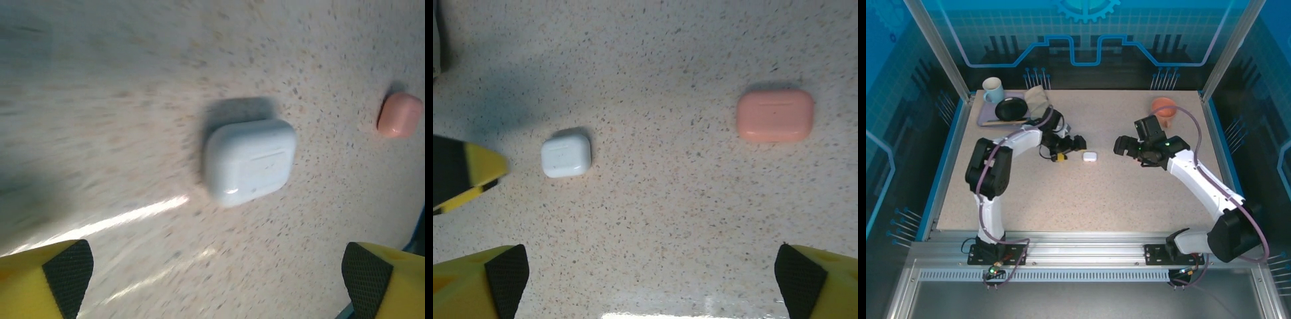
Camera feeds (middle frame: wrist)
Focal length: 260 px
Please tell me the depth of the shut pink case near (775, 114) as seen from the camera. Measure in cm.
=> 21.1 centimeters
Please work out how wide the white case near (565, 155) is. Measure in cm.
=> 5.6 centimeters
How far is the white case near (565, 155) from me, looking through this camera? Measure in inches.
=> 10.9 inches
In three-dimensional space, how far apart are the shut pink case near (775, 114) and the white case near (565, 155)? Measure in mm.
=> 205 millimeters
